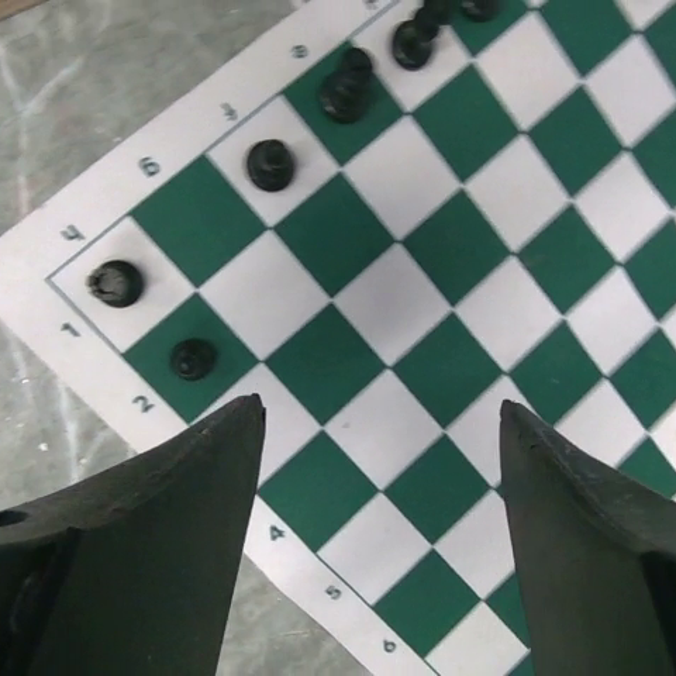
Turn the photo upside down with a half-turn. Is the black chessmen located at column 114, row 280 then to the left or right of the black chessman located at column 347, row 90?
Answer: right
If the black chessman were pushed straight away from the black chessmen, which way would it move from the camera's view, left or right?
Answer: right
